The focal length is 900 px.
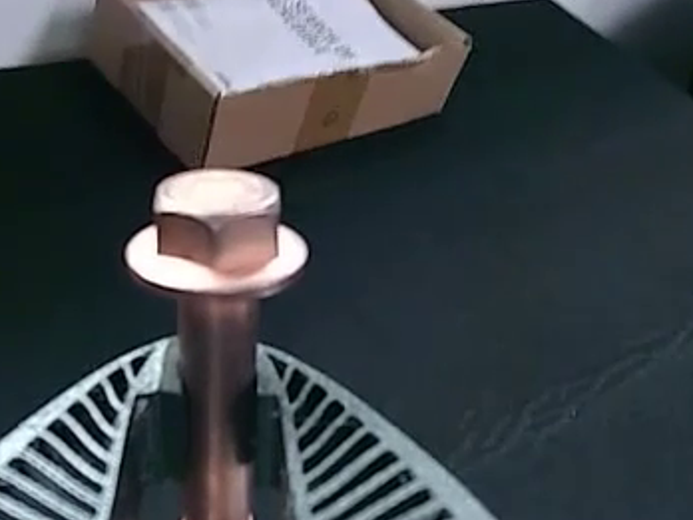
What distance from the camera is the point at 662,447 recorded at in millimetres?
446

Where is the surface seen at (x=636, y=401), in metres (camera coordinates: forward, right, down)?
(0.471, 0.148, 0.072)

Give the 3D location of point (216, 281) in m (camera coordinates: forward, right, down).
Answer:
(0.111, -0.016, 0.003)

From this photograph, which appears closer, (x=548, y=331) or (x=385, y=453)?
(x=385, y=453)

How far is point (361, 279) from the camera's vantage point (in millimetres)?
515

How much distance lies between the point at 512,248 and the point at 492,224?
1.07 inches

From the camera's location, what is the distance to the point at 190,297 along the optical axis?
4.34 inches

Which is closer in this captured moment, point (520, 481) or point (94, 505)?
point (94, 505)

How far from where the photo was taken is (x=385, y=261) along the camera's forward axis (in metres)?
0.534

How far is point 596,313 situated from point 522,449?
139mm

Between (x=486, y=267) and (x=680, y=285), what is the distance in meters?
0.128

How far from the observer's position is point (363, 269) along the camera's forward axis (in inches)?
20.58

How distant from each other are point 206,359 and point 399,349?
35.6 centimetres

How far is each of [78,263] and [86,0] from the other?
221mm

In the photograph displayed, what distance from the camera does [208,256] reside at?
11.1cm

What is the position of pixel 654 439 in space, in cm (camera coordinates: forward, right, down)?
(45.0, 15.0, 8.7)

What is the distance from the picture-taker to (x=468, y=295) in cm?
52.4

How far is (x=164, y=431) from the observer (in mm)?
121

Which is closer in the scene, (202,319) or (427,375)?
(202,319)

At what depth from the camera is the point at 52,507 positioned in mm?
96

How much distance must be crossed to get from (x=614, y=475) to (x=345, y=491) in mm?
353
